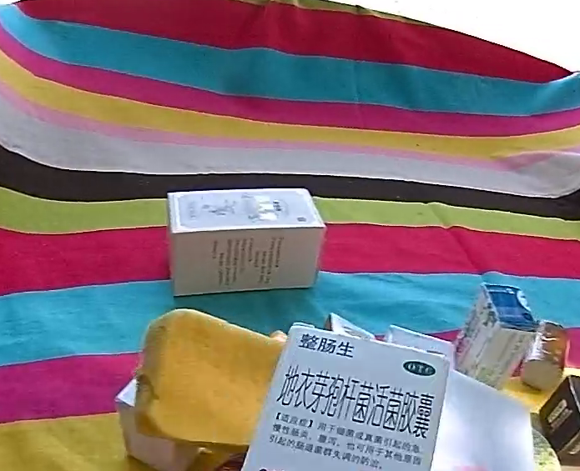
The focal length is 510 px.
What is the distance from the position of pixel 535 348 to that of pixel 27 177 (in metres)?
0.415

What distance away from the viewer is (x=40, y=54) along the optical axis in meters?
0.507

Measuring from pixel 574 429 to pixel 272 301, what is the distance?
206 millimetres

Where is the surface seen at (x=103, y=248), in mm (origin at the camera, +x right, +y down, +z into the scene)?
(-137, 4, 365)

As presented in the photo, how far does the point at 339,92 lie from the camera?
0.643 meters

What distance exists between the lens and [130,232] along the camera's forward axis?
38.4cm

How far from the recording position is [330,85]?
0.639 m

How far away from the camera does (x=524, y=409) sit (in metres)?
0.230

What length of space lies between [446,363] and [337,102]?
0.566 m

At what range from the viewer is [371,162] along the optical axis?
552 millimetres

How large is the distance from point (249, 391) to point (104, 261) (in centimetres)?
19.6

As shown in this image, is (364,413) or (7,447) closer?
(364,413)

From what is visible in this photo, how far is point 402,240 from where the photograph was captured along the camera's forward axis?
428 mm

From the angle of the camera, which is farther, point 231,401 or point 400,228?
point 400,228

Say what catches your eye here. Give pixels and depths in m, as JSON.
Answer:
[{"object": "rainbow-striped cloth", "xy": [7, 247], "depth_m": 0.344}]

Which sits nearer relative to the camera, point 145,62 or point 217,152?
point 217,152

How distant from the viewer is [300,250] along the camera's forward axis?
332 mm

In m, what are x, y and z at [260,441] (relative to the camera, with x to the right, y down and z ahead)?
(-0.006, 0.042, 0.101)
